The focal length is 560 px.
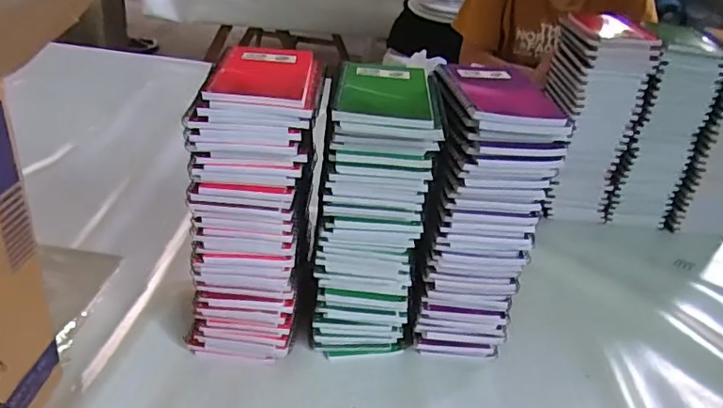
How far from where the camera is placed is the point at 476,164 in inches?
18.89

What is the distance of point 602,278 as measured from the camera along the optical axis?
788 millimetres

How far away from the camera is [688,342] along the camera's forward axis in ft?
2.230

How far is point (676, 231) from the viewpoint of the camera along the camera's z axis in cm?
87.0

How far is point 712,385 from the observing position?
61.3cm

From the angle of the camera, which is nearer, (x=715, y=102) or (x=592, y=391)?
(x=592, y=391)

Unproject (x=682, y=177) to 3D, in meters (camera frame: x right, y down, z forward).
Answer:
(0.476, -0.040, 0.836)

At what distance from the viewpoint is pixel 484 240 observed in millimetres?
529

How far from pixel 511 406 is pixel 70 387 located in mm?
415

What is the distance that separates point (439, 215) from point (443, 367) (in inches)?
6.77

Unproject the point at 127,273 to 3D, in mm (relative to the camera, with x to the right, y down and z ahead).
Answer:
(-272, 80, 655)

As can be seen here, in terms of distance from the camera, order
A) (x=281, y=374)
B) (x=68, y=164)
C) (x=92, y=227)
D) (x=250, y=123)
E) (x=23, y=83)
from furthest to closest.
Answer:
1. (x=23, y=83)
2. (x=68, y=164)
3. (x=92, y=227)
4. (x=281, y=374)
5. (x=250, y=123)

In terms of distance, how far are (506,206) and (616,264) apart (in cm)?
40.4

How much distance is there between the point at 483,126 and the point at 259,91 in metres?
0.183

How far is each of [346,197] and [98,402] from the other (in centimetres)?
28.8

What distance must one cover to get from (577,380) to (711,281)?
365 millimetres

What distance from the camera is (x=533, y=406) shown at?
551 millimetres

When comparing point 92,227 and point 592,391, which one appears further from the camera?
point 92,227

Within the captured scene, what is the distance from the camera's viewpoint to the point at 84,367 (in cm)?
53.7

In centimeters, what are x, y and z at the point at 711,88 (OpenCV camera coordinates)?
(47.9, -15.8, 77.2)

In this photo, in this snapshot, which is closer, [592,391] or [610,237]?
[592,391]

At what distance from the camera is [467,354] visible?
0.605 m

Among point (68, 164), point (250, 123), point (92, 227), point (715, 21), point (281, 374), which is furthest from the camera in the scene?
point (715, 21)
